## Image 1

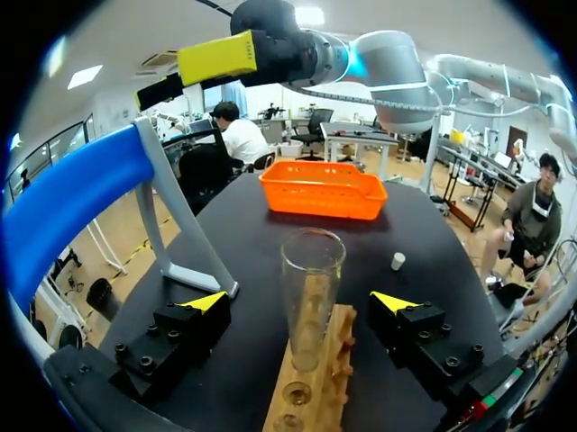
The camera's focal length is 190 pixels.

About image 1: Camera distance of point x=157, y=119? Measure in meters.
Close to 1.719 m.
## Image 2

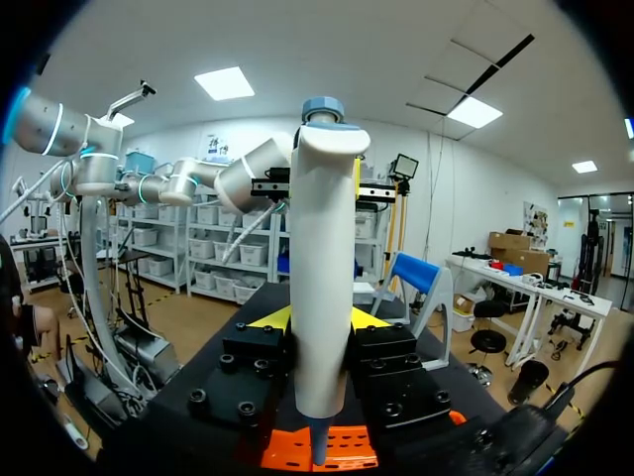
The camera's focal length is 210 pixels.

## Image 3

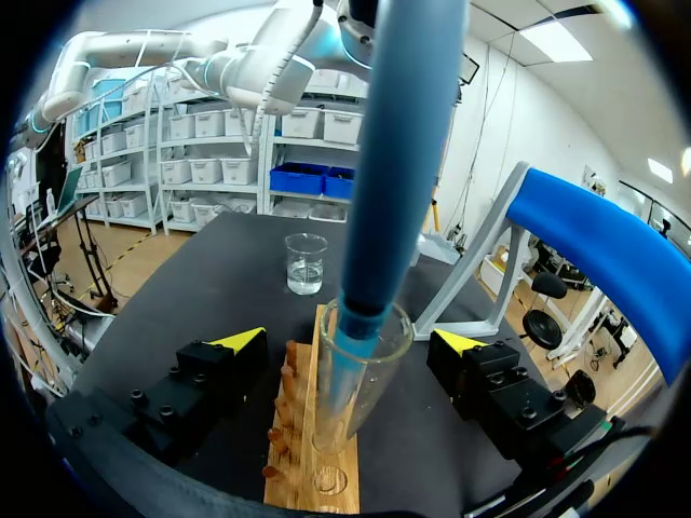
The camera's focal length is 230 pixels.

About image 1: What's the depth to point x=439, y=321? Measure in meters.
I'd say 0.062 m.
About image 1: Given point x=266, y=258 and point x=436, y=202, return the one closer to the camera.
The closer one is point x=266, y=258.
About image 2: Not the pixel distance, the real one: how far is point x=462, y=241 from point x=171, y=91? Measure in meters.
Best guess: 4.644 m.
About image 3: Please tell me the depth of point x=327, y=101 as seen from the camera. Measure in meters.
It's 1.715 m away.
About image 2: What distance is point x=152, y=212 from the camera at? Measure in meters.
It's 2.397 m away.
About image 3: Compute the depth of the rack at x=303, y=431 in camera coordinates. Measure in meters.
That's 0.115 m.
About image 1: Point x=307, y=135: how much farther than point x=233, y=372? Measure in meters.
by 2.646 m
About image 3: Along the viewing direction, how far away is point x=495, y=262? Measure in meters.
1.882 m.
